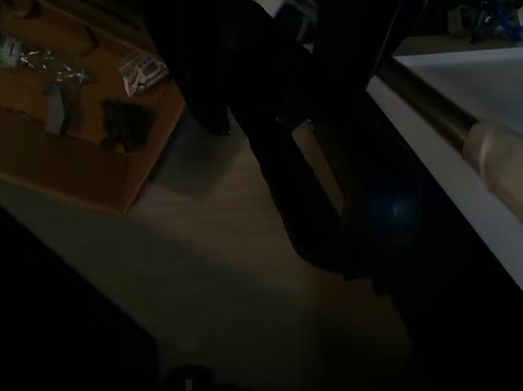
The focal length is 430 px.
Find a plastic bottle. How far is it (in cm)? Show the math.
Position in the image: (4, 51)
Edges: (21, 70), (28, 42)
Span in the image = √((28 - 21)² + (70 - 42)²) = 29 px
True span ≈ 4.5 cm
Distance from the camera = focal length · true span / span in the image = 430 · 4.5 / 29 = 66.7 cm
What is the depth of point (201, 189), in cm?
85.7
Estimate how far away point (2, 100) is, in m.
0.702
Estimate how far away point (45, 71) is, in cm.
67.8
